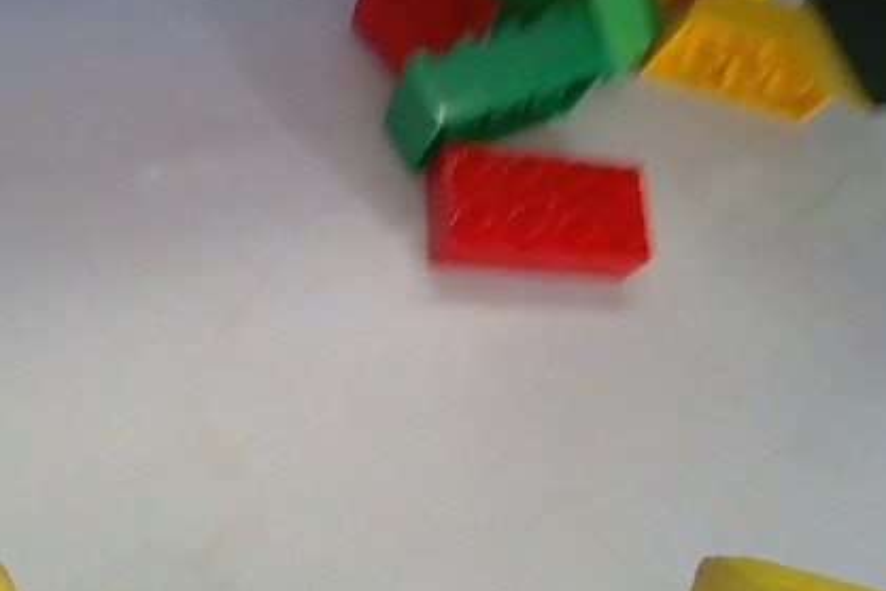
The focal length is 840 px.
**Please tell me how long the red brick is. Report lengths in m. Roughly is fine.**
0.07 m.

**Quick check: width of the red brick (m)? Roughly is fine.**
0.03 m.

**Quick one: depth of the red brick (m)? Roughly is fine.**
0.24 m.

